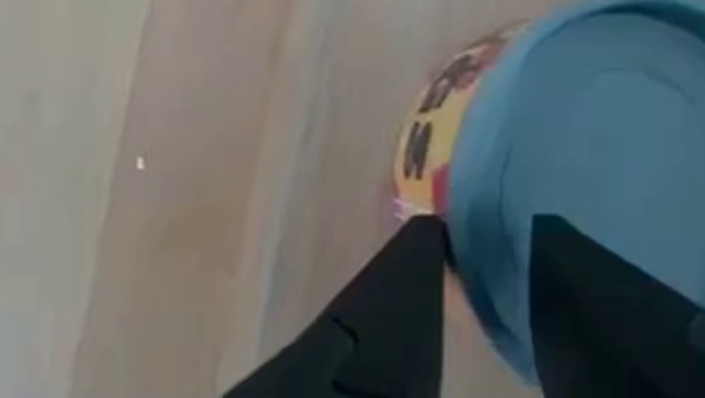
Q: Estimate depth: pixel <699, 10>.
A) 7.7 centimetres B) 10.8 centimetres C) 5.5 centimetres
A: B) 10.8 centimetres
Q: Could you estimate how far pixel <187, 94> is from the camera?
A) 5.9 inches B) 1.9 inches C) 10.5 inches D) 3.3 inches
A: C) 10.5 inches
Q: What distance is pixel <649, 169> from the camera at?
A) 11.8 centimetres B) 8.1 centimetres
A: A) 11.8 centimetres
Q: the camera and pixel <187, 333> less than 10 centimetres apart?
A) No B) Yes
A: A) No
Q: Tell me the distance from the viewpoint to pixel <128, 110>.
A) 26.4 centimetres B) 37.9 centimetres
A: A) 26.4 centimetres
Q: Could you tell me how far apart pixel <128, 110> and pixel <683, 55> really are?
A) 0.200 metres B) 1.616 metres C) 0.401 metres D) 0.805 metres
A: A) 0.200 metres
